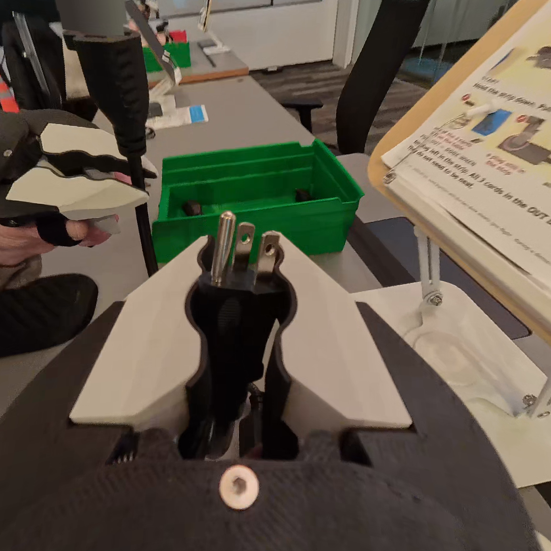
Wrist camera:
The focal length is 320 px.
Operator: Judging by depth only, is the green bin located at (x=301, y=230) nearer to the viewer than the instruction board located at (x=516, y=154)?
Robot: Nope
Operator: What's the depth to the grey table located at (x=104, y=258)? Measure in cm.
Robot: 49.5
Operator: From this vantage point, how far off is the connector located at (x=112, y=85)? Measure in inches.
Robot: 5.6
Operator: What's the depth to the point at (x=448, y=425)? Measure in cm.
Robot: 6.8
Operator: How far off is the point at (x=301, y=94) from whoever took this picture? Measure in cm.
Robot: 374.6
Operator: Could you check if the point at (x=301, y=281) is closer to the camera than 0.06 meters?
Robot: Nope
